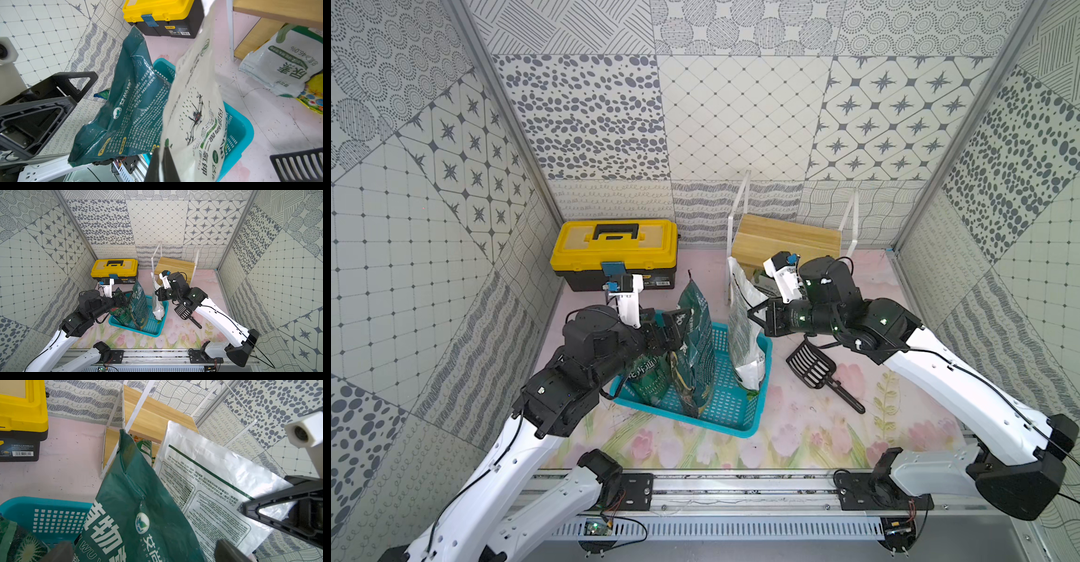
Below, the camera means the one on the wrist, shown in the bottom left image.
The tall dark green plastic bag @ (136, 509) is located 2.5 inches from the end effector's fingertips.
Measured left/right from the fingertips, the basket @ (18, 506) sits 8.6 inches left.
In this image, the depth of the basket @ (18, 506) is roughly 10.5 inches.
